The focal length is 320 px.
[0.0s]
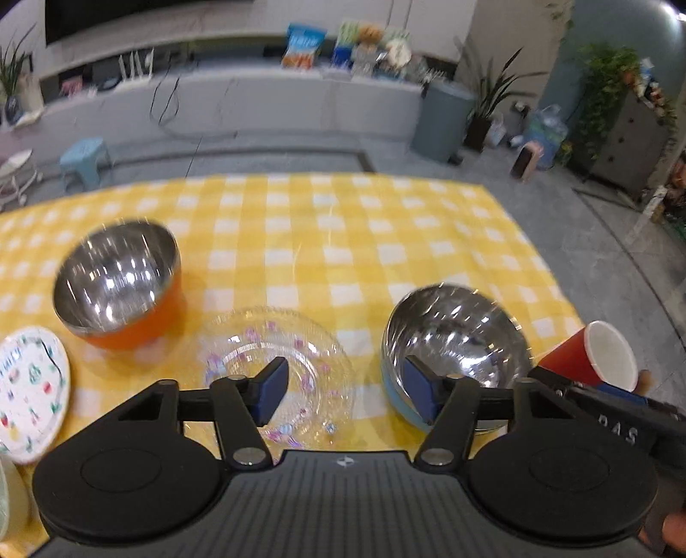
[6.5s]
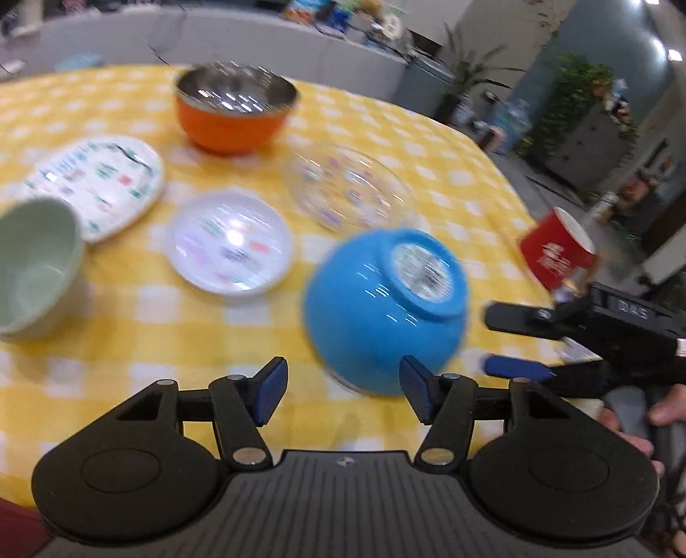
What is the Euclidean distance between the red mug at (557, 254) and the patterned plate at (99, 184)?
0.52 m.

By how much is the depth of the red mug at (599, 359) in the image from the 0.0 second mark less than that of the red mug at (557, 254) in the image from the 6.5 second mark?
0.12 m.

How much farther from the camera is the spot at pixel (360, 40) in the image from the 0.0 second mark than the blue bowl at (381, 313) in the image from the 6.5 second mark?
1.14 m.

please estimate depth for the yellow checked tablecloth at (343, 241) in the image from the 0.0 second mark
0.40 m.

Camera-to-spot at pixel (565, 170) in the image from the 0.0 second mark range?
2.03 m.

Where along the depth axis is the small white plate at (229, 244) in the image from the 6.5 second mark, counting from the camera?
0.23 m.

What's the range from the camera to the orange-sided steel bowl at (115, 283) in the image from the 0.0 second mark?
0.26 m.

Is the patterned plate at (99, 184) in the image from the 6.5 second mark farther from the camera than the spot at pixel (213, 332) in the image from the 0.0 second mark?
No.

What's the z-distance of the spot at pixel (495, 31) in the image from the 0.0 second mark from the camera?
1.32 m.

